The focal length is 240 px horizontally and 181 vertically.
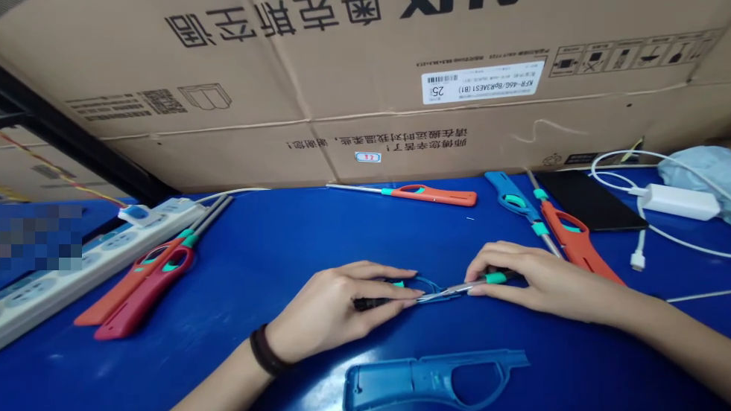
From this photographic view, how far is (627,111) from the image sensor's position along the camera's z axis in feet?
0.892

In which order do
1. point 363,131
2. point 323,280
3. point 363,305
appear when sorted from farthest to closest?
1. point 363,131
2. point 363,305
3. point 323,280

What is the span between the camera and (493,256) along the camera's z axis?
0.232 meters

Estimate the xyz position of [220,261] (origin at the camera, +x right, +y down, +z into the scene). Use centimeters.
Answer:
(-19.7, 10.0, 37.9)

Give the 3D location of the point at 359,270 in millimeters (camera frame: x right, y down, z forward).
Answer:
(-4, 82, 246)

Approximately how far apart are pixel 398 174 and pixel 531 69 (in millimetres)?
281

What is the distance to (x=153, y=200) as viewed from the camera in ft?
1.819

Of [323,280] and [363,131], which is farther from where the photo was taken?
[363,131]

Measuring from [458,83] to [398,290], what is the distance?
0.322 metres

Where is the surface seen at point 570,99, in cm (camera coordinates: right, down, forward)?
(27.3, -18.6, 26.6)

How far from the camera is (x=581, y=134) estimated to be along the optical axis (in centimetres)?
31.0

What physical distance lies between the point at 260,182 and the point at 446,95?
402 millimetres

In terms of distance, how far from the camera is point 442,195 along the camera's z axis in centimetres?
36.7

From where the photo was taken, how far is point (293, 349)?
0.208 metres

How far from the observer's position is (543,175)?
0.411m

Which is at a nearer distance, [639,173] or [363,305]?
[363,305]

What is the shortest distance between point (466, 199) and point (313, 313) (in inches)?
10.68

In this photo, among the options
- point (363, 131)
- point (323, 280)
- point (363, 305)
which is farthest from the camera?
point (363, 131)

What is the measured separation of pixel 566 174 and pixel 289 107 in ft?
1.654

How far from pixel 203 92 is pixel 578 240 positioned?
0.541 m

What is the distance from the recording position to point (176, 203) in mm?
475

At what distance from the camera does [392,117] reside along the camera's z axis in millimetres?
324
